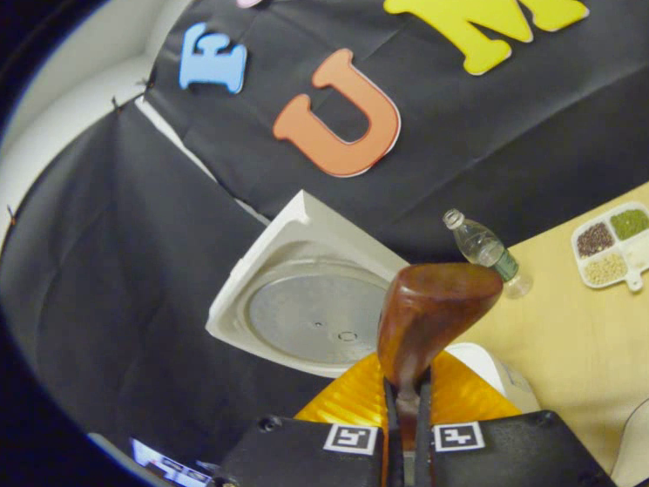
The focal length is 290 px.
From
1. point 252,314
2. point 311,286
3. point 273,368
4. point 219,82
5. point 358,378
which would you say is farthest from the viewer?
point 273,368

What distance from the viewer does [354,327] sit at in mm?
263

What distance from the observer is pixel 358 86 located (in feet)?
1.762

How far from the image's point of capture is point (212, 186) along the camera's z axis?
0.802 metres

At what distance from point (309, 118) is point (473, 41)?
430 mm

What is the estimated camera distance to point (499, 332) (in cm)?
40.3

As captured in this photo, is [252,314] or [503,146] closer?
[252,314]

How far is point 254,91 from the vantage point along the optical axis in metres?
0.639

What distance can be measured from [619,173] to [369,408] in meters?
0.686

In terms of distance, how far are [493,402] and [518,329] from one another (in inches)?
15.92

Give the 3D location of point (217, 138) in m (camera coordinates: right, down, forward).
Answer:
(-0.342, -0.343, 0.746)

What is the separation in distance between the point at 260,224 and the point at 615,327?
33.65 inches

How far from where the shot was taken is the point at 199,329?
1101 millimetres

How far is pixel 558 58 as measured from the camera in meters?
0.271

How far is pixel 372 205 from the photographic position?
2.306 feet

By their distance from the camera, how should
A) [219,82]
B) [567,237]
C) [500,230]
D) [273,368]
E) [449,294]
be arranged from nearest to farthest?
1. [449,294]
2. [567,237]
3. [500,230]
4. [219,82]
5. [273,368]

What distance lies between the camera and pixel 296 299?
0.243m

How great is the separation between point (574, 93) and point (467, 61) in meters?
0.233

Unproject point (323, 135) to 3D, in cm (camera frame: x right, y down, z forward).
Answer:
(-1.5, -29.8, 64.6)

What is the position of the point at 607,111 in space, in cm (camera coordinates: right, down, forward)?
(52.2, -30.5, 26.8)

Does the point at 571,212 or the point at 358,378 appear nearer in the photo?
the point at 358,378

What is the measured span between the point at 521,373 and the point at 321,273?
1.184 feet
